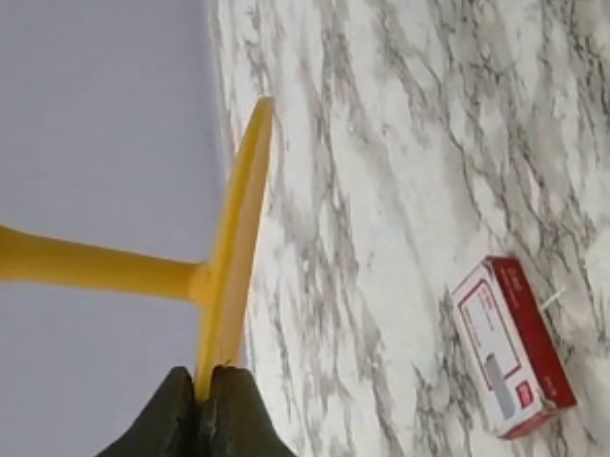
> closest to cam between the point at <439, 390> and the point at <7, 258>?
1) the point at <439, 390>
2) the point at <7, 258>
2)
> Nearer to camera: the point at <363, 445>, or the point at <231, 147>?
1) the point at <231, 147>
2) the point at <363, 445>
2)
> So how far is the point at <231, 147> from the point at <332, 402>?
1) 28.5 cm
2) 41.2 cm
1)
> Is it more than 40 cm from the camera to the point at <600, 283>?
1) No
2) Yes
1)
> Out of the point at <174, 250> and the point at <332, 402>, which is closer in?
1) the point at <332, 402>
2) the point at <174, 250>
1)
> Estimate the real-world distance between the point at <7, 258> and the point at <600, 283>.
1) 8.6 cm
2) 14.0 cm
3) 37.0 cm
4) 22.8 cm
4)
